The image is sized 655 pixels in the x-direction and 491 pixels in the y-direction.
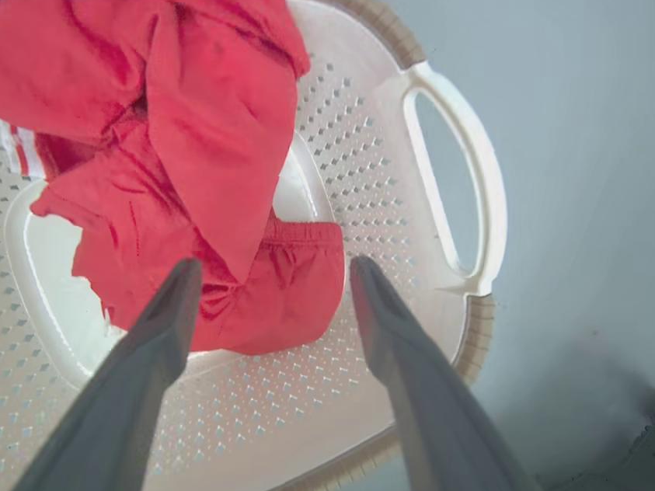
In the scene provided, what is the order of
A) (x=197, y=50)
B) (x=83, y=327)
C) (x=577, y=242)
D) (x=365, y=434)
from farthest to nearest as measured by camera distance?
(x=577, y=242) > (x=83, y=327) > (x=365, y=434) > (x=197, y=50)

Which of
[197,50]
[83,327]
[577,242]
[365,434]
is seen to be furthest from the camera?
[577,242]

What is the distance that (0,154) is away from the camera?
0.652 feet

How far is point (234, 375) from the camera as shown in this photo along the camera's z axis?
0.967ft

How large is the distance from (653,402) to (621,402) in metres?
0.045

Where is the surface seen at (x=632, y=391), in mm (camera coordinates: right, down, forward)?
(338, 163, 451)

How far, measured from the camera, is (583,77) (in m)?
0.402

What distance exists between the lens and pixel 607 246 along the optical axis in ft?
1.398

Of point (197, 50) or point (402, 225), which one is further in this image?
point (402, 225)

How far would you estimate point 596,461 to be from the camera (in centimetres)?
44.5

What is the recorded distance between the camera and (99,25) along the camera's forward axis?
15.0 cm

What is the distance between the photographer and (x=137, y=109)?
17.7 centimetres

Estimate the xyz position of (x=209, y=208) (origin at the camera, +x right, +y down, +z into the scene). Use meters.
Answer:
(-0.058, -0.018, 0.180)

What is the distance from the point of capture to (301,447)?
21.4 centimetres

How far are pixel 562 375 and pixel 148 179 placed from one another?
17.77 inches

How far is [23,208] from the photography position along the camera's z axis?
0.768ft

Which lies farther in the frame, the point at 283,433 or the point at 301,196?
the point at 301,196

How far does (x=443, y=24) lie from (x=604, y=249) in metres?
0.283

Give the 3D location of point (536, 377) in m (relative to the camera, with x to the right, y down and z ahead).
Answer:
(0.216, 0.138, 0.421)

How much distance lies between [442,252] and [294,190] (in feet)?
0.443

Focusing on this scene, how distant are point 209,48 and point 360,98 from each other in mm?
112

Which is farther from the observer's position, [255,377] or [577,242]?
[577,242]

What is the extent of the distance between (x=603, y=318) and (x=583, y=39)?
0.287m
